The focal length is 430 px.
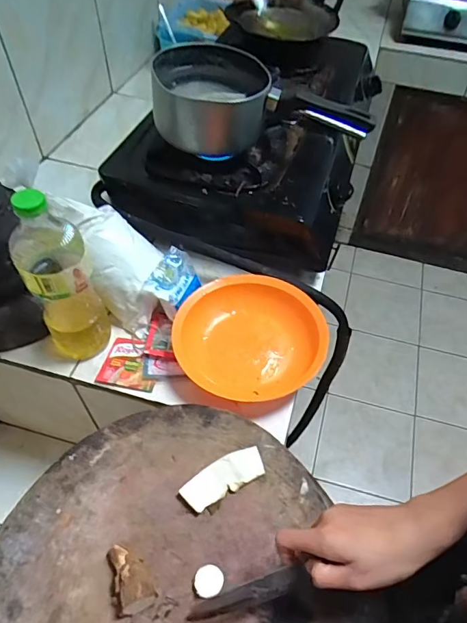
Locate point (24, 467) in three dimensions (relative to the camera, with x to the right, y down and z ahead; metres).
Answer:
(-0.369, 0.277, 0.778)

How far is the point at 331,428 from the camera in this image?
131.9 centimetres

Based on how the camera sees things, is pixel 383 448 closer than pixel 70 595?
No

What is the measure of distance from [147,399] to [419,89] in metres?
1.309

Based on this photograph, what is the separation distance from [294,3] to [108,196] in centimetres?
60.0

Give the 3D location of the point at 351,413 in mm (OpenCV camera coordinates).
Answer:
(380, 327, 1356)

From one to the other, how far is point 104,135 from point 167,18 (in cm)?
36.6

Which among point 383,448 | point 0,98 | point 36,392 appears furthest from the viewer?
point 383,448

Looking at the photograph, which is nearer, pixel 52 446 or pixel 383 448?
pixel 52 446

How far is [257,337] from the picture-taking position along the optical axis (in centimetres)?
63.0

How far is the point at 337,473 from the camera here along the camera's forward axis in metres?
1.259

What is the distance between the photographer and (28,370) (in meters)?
0.602

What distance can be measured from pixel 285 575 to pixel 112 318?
416mm

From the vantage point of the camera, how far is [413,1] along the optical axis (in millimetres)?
1243

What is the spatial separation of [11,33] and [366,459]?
4.226ft

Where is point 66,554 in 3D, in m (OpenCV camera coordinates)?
(-0.157, 0.229, 0.408)

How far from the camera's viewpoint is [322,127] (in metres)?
0.769

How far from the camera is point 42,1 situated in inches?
30.85

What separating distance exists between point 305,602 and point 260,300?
387 millimetres

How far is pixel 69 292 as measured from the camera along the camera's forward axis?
503 millimetres

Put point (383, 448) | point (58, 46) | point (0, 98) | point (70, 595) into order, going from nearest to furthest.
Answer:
point (70, 595) < point (0, 98) < point (58, 46) < point (383, 448)

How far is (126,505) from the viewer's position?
43.5cm

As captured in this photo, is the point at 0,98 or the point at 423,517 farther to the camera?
the point at 0,98
